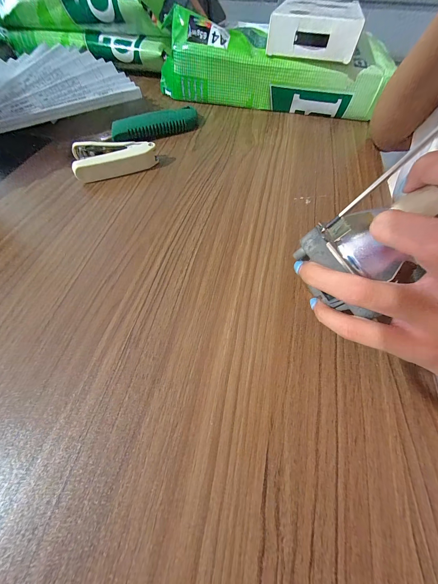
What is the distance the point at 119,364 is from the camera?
0.490ft

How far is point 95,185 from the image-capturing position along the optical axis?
24.5 cm

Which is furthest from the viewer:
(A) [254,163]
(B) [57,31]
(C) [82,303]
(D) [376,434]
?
(B) [57,31]

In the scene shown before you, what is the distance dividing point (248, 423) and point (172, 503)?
0.182 ft

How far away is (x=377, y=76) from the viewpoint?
29.8cm

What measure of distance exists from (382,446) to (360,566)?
2.16 inches

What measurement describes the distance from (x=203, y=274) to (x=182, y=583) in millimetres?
172

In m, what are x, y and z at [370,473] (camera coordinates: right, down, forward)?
(0.084, 0.102, 0.122)

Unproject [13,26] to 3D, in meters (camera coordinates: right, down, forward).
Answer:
(-0.365, -0.472, 0.390)

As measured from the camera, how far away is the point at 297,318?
169mm

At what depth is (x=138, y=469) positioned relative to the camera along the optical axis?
12.1 centimetres

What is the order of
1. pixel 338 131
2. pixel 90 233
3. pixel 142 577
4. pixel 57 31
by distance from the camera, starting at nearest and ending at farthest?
pixel 142 577 < pixel 90 233 < pixel 338 131 < pixel 57 31

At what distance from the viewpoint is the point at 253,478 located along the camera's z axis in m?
0.12

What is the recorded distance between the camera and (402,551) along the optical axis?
108mm

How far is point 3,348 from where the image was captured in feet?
0.50

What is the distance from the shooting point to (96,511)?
0.370ft

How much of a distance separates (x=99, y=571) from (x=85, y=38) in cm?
66.0

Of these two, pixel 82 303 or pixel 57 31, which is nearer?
pixel 82 303

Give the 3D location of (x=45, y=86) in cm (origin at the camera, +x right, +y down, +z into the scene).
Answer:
(-22.3, -26.4, 28.2)

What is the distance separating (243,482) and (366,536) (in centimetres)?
6.4

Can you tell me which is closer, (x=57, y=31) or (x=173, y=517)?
(x=173, y=517)

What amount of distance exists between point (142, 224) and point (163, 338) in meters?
0.12

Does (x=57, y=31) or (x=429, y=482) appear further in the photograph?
(x=57, y=31)
